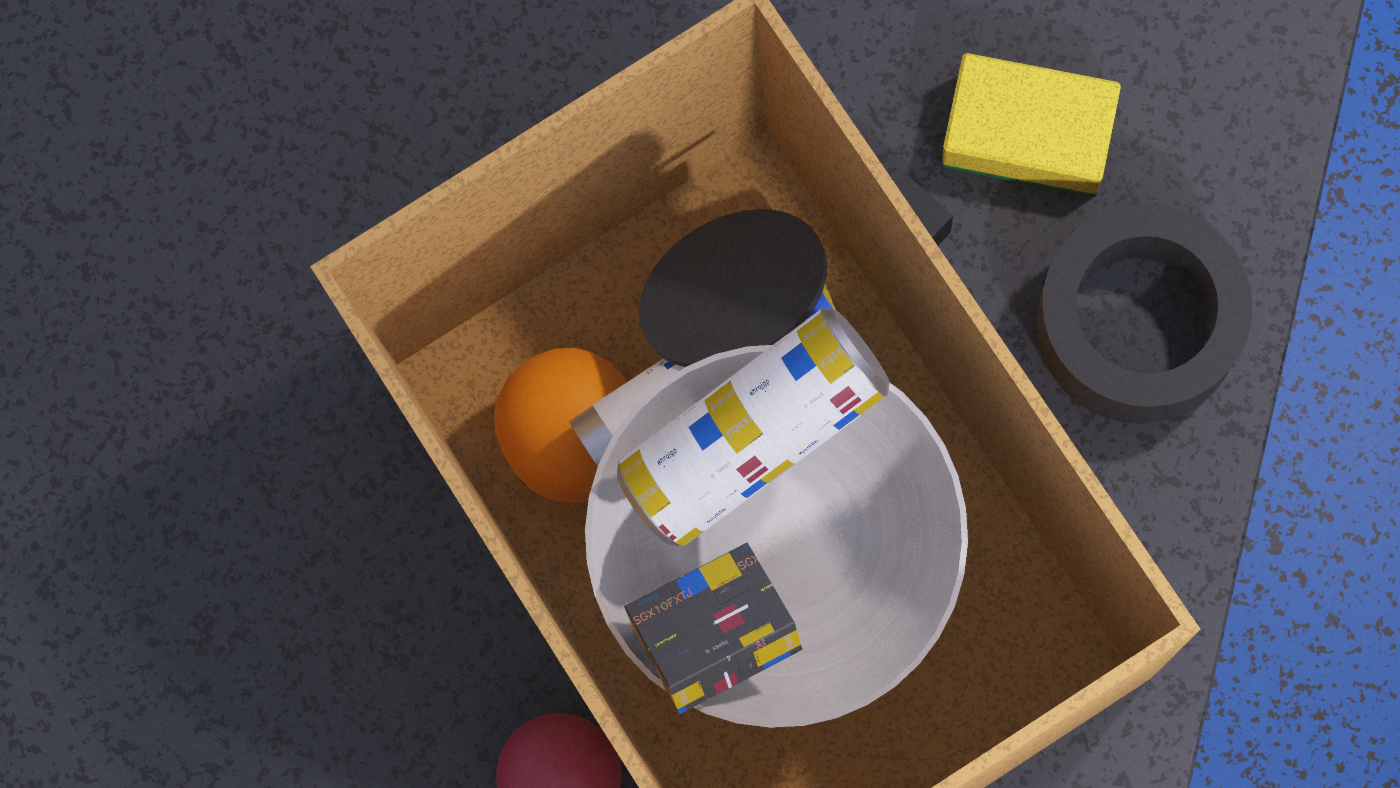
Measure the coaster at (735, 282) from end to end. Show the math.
Real size ≈ 10.4 cm
Endpoints: (639, 307), (826, 260)
Size in pixels = √((826 - 639)² + (307 - 260)²) = 193 px
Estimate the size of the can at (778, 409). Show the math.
Real size ≈ 13.7 cm
Endpoints: (638, 514), (865, 344)
Size in pixels = √((865 - 638)² + (514 - 344)²) = 284 px
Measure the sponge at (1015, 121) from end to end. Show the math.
Real size ≈ 8.8 cm
Endpoints: (951, 109), (1109, 140)
Size in pixels = √((1109 - 951)² + (140 - 109)²) = 161 px
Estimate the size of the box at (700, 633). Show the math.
Real size ≈ 7.0 cm
Endpoints: (650, 660), (777, 594)
Size in pixels = √((777 - 650)² + (660 - 594)²) = 143 px
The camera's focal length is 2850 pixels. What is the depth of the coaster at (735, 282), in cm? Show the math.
Depth = focal length × real size / size in pixels = 2850 × 10.4 / 193 = 153.6 cm
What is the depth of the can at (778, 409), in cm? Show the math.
Depth = focal length × real size / size in pixels = 2850 × 13.7 / 284 = 137.5 cm
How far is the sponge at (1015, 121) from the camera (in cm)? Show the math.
Depth = focal length × real size / size in pixels = 2850 × 8.8 / 161 = 155.8 cm
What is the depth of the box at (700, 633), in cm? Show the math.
Depth = focal length × real size / size in pixels = 2850 × 7.0 / 143 = 139.5 cm
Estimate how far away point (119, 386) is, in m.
1.61
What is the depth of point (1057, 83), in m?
1.58
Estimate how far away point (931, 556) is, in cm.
144.0
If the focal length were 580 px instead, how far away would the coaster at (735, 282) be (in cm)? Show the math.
Depth = focal length × real size / size in pixels = 580 × 10.4 / 193 = 31.3 cm
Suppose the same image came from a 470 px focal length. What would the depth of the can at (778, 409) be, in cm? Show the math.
Depth = focal length × real size / size in pixels = 470 × 13.7 / 284 = 22.7 cm
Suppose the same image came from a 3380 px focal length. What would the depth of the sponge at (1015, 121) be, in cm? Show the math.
Depth = focal length × real size / size in pixels = 3380 × 8.8 / 161 = 184.7 cm
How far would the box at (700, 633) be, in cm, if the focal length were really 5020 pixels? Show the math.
Depth = focal length × real size / size in pixels = 5020 × 7.0 / 143 = 245.7 cm
